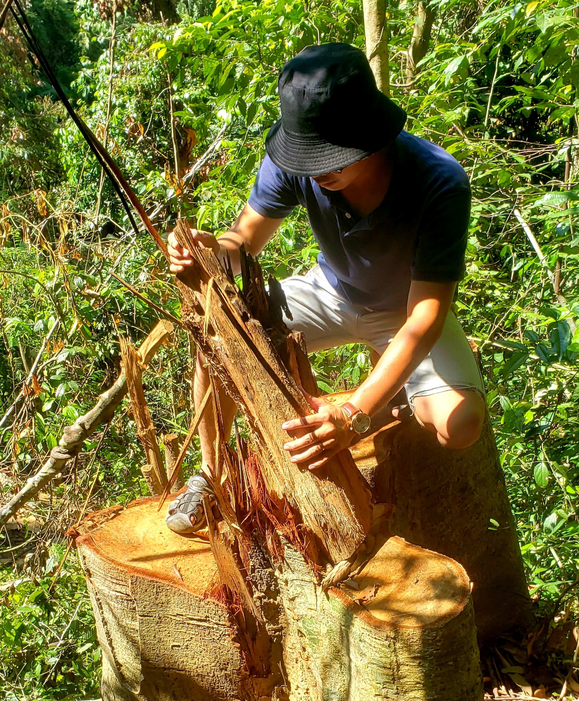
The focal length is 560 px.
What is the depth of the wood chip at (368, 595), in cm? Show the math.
Edge pixels: (354, 601), (380, 584)
Real size ≈ 7.2 cm
Size in the image = √((380 − 354)² + (601 − 584)²) = 31 px
Distance = focal length × real size ÷ size in the image = 560 × 7.2 ÷ 31 = 130.1 cm
